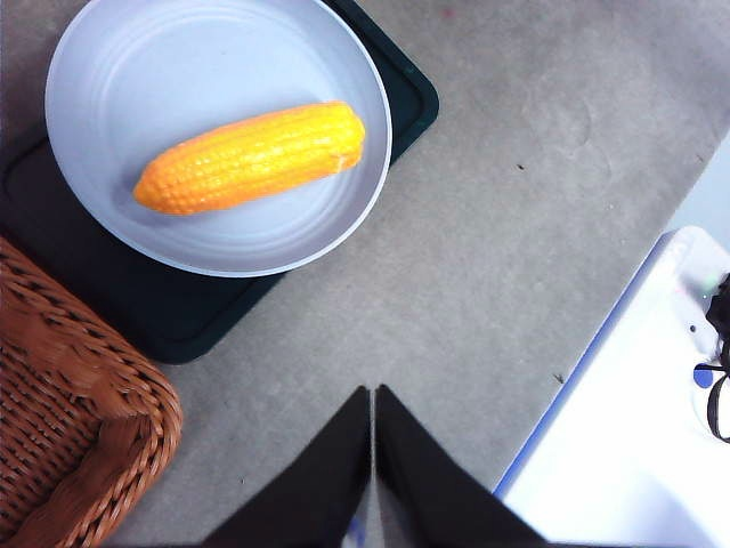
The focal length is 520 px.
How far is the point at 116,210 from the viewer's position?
0.298 m

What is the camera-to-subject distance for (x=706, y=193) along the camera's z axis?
46.2 centimetres

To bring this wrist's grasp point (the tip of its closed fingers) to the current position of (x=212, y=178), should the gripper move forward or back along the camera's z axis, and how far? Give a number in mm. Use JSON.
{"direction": "forward", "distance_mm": 167}

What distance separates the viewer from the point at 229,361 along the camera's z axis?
31.9 centimetres

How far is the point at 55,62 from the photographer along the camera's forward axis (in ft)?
0.953

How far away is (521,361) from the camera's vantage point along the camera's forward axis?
0.379 m

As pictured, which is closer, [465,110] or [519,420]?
[519,420]

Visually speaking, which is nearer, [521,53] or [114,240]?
[114,240]

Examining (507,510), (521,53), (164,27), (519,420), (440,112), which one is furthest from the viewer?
(521,53)

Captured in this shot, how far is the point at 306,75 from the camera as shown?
0.363 meters

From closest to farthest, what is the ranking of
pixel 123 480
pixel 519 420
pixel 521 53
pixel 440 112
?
1. pixel 123 480
2. pixel 519 420
3. pixel 440 112
4. pixel 521 53

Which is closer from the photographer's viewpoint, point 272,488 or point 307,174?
point 272,488

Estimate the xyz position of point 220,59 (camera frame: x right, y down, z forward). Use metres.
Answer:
(-0.102, -0.144, 0.349)

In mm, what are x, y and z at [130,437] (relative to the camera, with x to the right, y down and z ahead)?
(-118, 79, 253)

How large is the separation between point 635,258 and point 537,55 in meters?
0.187

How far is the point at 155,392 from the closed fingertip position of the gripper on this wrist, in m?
0.168

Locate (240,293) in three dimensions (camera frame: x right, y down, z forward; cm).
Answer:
(-8.4, 1.2, 32.4)

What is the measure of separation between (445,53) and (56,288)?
317 mm

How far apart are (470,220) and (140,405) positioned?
252 millimetres

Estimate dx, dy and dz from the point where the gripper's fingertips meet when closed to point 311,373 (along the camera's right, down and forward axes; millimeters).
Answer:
(-41, 34, 209)

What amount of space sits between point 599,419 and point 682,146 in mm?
257

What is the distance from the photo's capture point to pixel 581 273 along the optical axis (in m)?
0.408

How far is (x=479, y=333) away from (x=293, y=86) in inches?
8.58

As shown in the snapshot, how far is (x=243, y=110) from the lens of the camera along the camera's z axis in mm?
347

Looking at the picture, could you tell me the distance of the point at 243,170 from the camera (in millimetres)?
296

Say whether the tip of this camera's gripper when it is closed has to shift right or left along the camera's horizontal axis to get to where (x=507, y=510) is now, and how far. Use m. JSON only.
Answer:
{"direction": "right", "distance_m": 0.018}

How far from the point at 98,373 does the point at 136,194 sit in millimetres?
99
